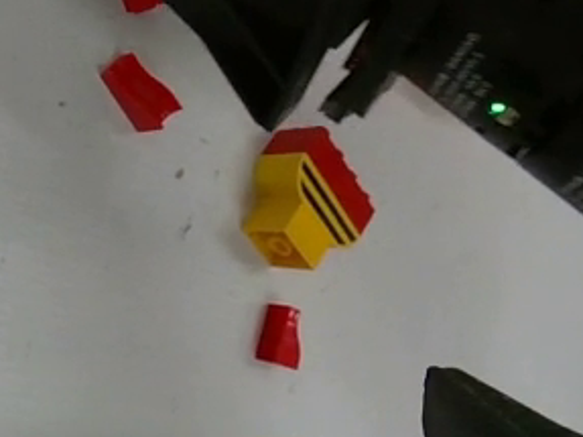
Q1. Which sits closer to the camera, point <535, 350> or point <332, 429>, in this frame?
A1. point <332, 429>

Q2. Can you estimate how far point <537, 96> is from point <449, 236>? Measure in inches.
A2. 11.8

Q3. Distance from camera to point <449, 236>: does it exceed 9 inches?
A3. Yep

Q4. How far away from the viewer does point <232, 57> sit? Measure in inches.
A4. 12.2

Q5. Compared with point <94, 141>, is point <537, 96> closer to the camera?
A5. Yep

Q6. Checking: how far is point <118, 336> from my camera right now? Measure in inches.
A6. 14.2

